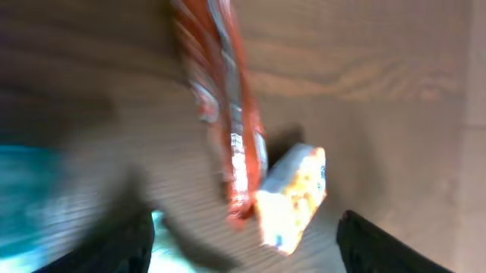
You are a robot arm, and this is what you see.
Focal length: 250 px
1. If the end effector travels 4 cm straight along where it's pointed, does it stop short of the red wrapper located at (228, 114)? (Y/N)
Y
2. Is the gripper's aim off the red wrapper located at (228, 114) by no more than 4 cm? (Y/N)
Y
